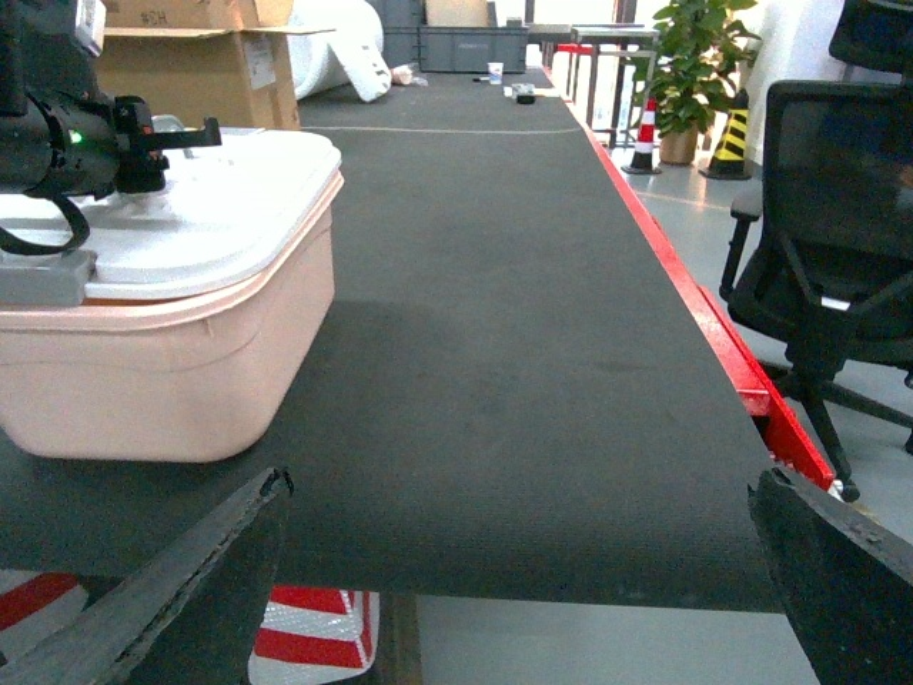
**Could you work out how far sideways the hand needs to shift to line up with the lid at (233,203), in cm? Positive means right.**
-18.4

**Depth to the lid at (233,203), please. Measure in cm.**
42.3

